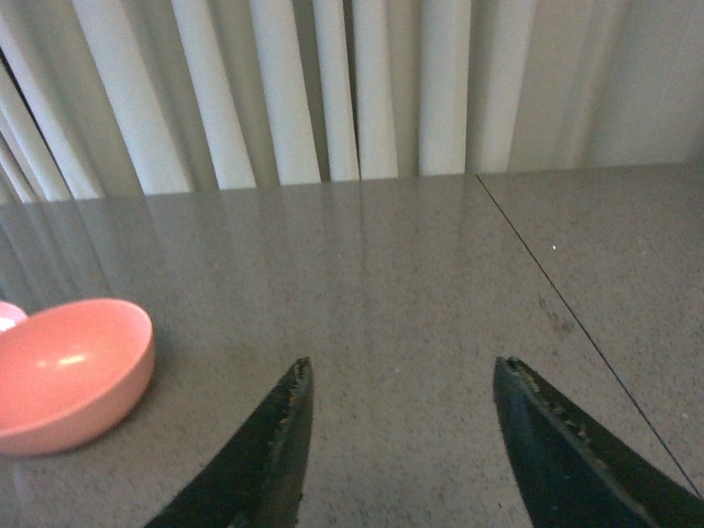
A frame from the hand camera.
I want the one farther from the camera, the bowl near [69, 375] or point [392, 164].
Point [392, 164] lies farther out.
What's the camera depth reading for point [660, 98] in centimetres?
I'd say 68 cm.
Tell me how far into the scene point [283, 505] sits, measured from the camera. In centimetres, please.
Roughly 7 cm.
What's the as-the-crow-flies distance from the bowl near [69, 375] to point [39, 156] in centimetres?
I get 47 cm.
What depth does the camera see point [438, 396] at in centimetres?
34 cm.
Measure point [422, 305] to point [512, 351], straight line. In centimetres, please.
Around 10 cm.
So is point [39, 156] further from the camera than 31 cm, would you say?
yes
